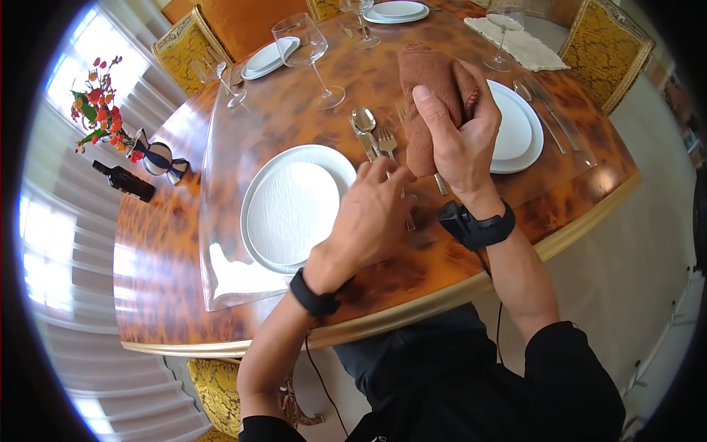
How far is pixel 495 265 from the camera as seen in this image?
0.26 meters

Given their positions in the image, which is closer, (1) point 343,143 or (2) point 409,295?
(2) point 409,295

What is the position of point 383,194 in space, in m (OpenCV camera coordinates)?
(0.018, -0.028, 0.243)

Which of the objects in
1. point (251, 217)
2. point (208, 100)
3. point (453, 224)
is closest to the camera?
point (453, 224)

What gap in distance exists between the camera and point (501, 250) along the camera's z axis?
0.24 metres

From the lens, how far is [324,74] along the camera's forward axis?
0.49 m

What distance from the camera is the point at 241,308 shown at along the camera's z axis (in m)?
0.35

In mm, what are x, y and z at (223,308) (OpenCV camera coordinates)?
(-286, 176, 360)

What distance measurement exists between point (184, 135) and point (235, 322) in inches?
106.53

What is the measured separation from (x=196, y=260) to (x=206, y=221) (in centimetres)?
9.6

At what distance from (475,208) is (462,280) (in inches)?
5.26

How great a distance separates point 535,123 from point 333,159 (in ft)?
1.27

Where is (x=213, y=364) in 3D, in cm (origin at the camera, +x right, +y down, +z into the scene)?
(-63.5, 59.8, 63.2)

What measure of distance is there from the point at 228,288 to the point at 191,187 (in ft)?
1.07

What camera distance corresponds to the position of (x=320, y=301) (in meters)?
0.23

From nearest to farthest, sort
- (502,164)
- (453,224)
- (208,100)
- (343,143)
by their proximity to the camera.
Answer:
1. (453,224)
2. (502,164)
3. (343,143)
4. (208,100)

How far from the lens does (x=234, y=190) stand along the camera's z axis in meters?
0.43

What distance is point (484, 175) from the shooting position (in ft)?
0.63

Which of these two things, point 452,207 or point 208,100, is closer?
point 452,207

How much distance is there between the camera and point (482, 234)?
0.23 meters

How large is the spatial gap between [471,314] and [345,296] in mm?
370

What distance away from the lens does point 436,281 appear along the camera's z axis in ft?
1.01

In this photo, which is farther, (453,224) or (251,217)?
(251,217)
